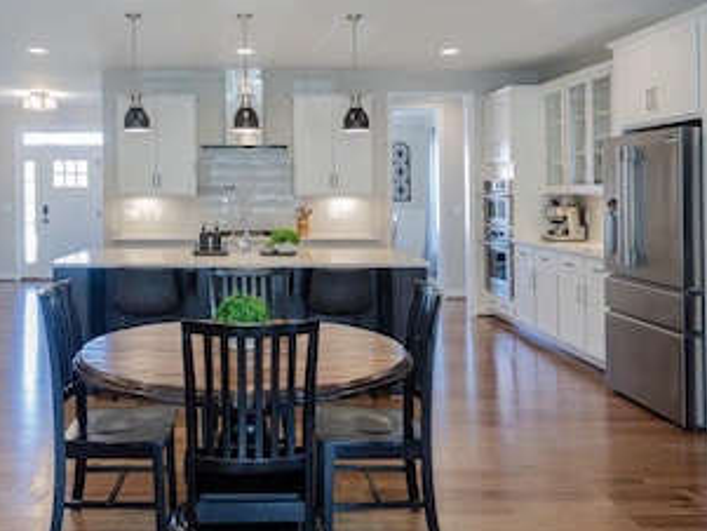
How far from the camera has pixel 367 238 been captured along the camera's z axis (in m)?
7.72

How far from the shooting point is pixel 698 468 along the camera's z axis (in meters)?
4.09

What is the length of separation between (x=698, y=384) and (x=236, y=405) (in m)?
3.24

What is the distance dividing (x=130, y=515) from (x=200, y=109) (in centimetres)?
502

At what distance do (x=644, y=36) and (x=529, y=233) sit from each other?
2.75m

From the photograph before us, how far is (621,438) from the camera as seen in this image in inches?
177

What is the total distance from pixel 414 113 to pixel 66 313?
740 cm

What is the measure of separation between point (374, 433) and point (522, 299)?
465cm

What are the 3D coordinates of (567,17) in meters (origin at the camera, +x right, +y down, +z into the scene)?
(1.55, -1.87, 5.63)

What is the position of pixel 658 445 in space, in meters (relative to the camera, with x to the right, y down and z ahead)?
(1.60, 0.94, 4.42)

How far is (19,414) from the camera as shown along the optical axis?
14.2 feet

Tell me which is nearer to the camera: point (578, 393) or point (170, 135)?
point (578, 393)

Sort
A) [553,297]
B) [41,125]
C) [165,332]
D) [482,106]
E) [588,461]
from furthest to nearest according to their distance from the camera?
1. [41,125]
2. [482,106]
3. [553,297]
4. [588,461]
5. [165,332]

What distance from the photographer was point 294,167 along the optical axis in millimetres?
7439

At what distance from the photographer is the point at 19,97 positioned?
359 inches

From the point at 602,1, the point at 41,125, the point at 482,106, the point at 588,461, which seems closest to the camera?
the point at 588,461

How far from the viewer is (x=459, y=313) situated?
844cm

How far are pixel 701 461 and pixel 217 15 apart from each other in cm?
396

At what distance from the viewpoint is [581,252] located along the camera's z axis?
20.0 ft

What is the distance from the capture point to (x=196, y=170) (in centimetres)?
728

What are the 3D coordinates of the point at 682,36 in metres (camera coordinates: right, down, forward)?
(1.87, -1.35, 4.53)

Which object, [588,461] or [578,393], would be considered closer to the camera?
[588,461]

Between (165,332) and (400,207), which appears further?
(400,207)
